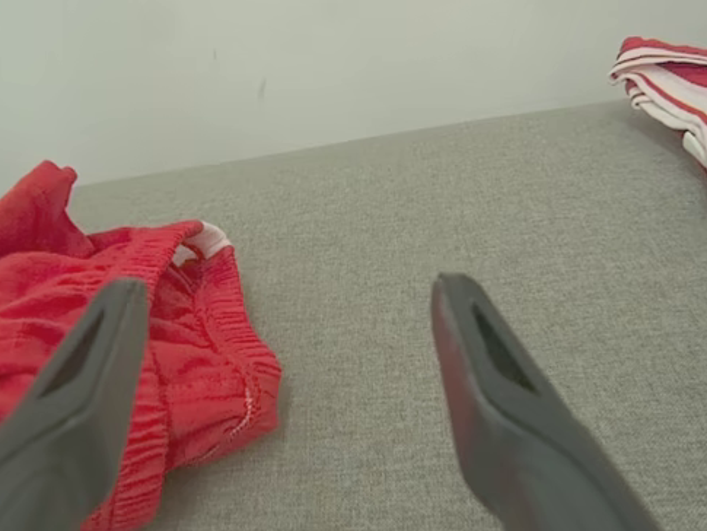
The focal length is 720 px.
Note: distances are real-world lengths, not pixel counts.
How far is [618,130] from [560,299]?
6.63 inches

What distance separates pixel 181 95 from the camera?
0.621 m

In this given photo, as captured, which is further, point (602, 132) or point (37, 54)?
point (37, 54)

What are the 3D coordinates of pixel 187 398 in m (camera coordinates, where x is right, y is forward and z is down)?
(-0.051, 0.215, 0.040)

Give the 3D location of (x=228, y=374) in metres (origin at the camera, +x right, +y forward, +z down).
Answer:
(-0.041, 0.229, 0.035)

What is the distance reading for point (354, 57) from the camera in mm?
600

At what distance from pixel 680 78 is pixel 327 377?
261 millimetres

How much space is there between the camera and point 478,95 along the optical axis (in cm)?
61.0

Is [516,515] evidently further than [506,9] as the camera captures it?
No

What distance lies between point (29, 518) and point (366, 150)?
1.305 ft

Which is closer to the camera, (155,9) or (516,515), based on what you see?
(516,515)

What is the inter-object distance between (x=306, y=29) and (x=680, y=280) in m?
0.406

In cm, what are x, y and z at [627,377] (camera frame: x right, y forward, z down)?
(9.1, 24.2, 3.7)

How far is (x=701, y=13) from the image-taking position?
570mm

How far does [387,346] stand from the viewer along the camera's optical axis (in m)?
0.272

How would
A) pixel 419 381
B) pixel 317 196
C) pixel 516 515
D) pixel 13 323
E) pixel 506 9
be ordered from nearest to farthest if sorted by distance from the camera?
1. pixel 516 515
2. pixel 13 323
3. pixel 419 381
4. pixel 317 196
5. pixel 506 9

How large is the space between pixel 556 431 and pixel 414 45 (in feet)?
1.804

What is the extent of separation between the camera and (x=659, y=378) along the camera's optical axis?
0.783 feet

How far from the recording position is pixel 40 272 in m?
0.235

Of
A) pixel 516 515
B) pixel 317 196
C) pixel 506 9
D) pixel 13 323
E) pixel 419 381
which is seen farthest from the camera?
pixel 506 9

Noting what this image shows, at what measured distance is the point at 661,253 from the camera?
0.295 m

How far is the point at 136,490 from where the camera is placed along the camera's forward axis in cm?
19.8

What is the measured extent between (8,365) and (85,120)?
49.8cm
